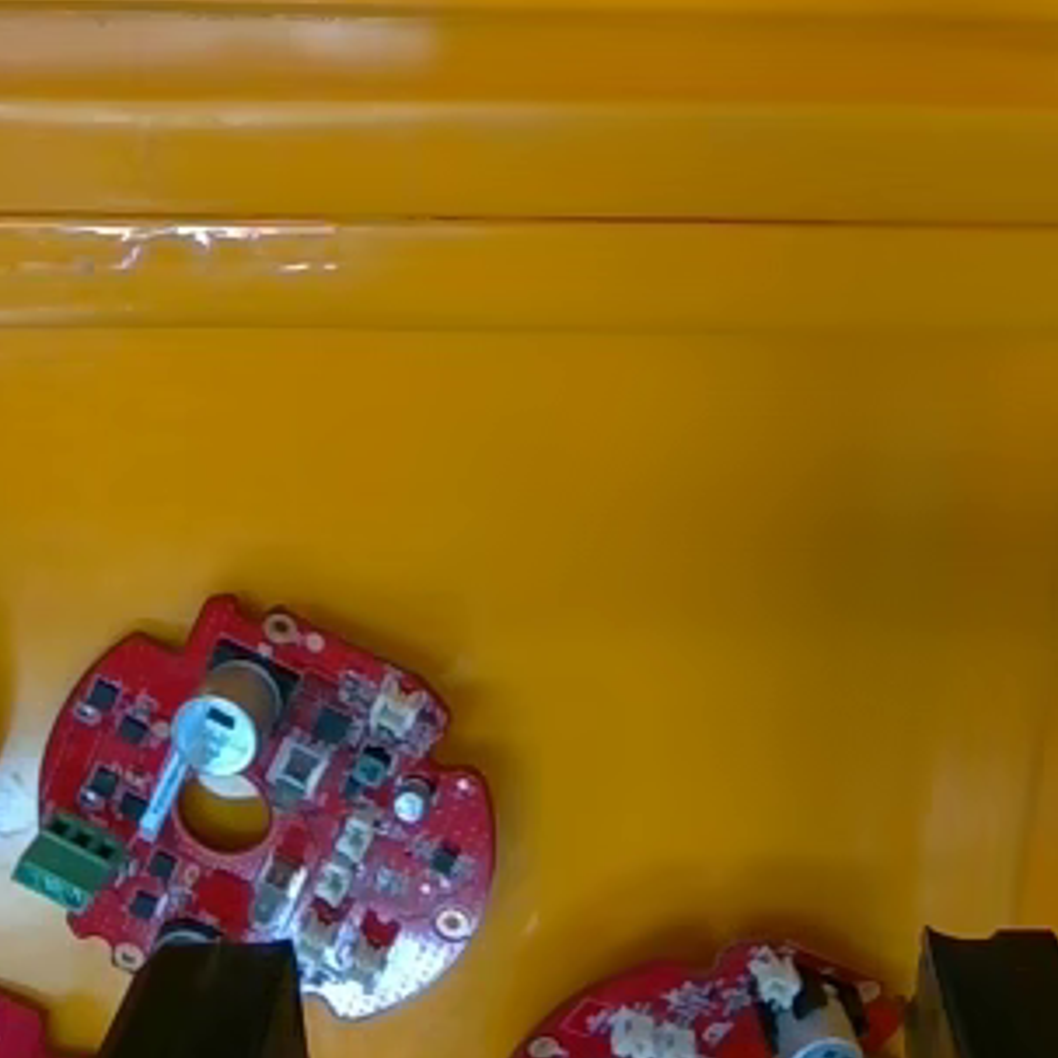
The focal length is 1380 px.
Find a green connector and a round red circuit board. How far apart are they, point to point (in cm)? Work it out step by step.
Green connector: pixel (68, 860), depth ≈ 26.2 cm
Round red circuit board: pixel (375, 867), depth ≈ 26.6 cm
Offset in the image plane ≈ 5.9 cm
Depth offset = 26.6 - 26.2 = 0.4 cm
Straight-line distance = √(offset in the image plane² + depth offset²) = √(5.9² + 0.4²) = 5.9 cm
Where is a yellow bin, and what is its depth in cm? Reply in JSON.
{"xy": [703, 588], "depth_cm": 26.6}
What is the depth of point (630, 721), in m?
0.28
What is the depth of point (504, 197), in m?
0.17
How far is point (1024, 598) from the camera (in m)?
0.27
